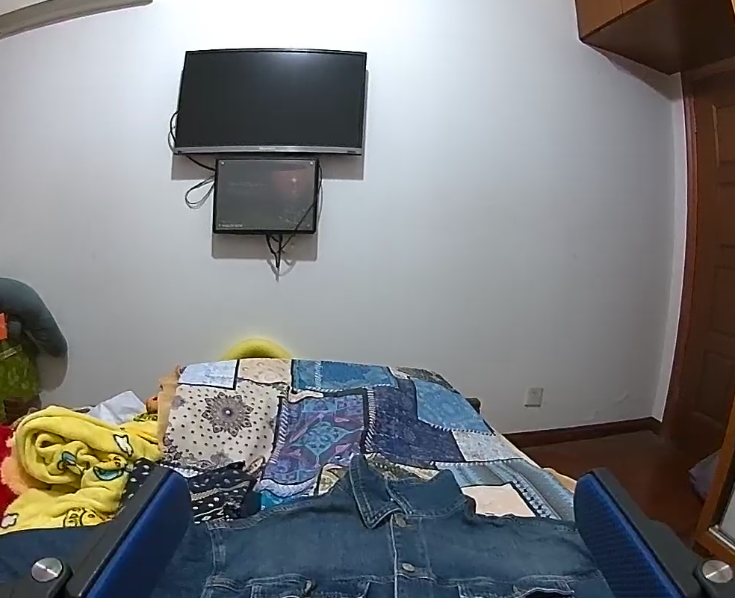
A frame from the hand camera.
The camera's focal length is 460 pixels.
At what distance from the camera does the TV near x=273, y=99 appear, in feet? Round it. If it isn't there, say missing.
5 ft
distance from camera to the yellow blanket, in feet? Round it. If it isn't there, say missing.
2 ft
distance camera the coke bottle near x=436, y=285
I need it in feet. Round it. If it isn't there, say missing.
missing
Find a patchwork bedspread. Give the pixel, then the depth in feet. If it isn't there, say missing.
x=380, y=413, 3 ft
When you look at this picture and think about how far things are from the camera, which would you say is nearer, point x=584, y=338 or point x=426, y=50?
point x=426, y=50
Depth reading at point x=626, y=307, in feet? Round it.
7 ft
